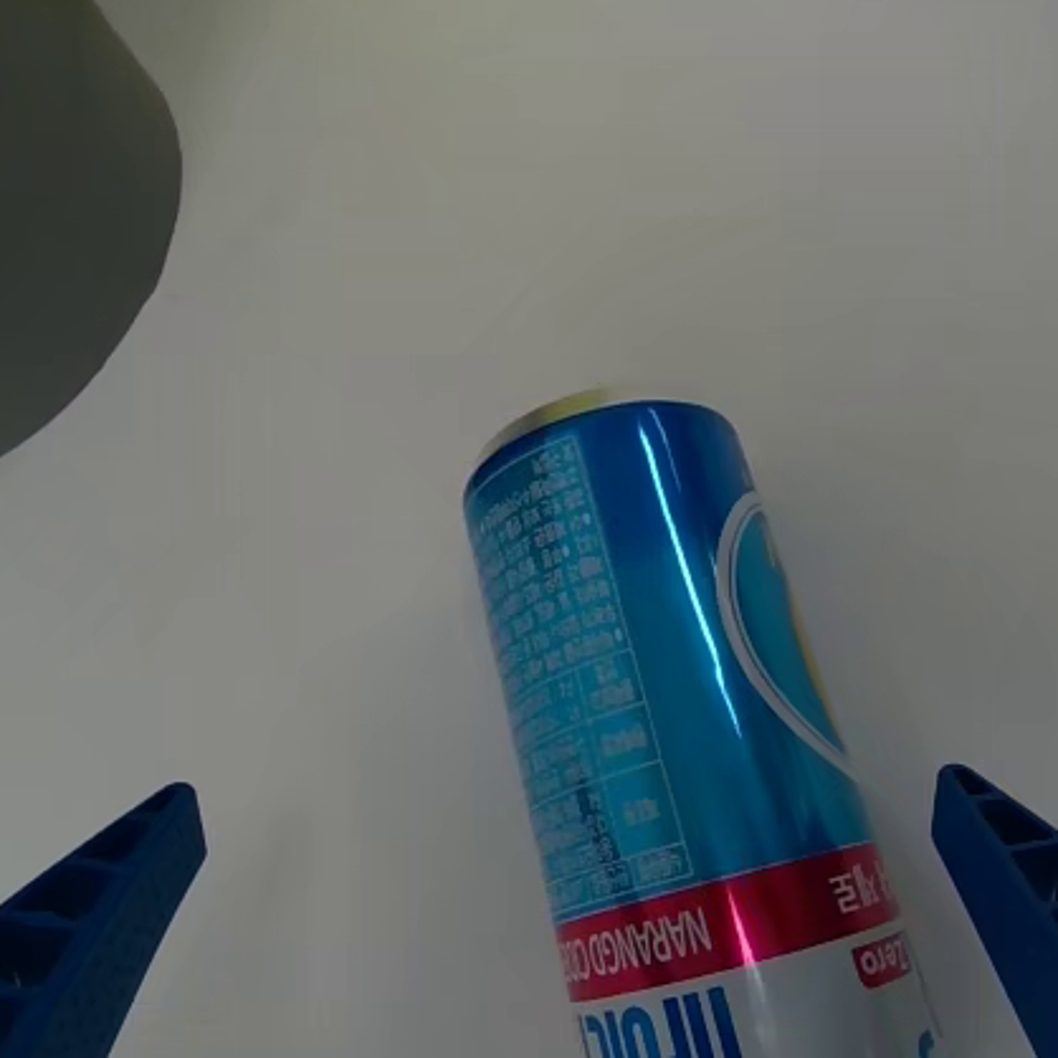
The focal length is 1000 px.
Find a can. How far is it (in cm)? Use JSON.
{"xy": [763, 1054], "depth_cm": 12.9}
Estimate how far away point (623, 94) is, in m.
0.25
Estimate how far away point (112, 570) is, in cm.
25.0
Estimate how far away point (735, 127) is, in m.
0.24
